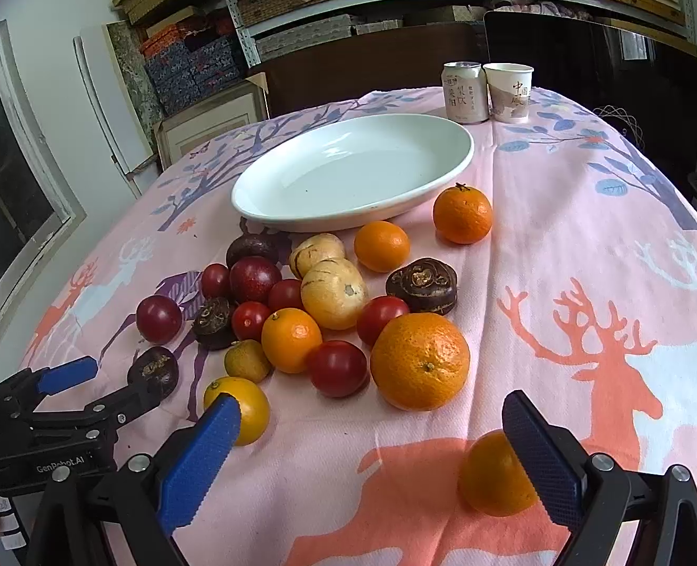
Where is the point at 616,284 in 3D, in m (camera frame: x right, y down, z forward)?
(0.180, -0.002, 0.164)

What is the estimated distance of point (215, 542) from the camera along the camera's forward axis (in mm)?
118

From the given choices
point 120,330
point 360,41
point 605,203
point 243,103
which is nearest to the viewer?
point 605,203

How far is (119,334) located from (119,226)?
1.082 feet

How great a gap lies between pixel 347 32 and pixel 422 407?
1.34 metres

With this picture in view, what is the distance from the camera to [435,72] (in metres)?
0.98

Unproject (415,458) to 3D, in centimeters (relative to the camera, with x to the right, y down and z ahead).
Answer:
(3.0, 8.2, 13.3)

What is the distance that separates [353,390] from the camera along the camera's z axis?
0.529ft

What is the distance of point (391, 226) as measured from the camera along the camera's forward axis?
21.9 cm

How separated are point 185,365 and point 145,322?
5.1cm

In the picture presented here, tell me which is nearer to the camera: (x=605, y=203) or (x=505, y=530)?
(x=505, y=530)

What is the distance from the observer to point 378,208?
0.23 metres

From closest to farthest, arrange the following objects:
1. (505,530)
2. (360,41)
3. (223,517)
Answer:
(505,530) → (223,517) → (360,41)

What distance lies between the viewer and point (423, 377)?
12.9cm

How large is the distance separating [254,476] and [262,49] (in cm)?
146.6

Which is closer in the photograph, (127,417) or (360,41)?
(127,417)

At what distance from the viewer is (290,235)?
0.30 metres

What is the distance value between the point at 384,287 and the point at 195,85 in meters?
1.62

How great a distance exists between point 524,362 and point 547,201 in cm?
16.0

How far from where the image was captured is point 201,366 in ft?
0.69

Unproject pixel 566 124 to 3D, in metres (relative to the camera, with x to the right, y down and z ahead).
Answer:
(0.294, -0.228, 0.335)

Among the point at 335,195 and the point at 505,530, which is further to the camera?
the point at 335,195

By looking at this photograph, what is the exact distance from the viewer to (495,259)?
0.683 ft
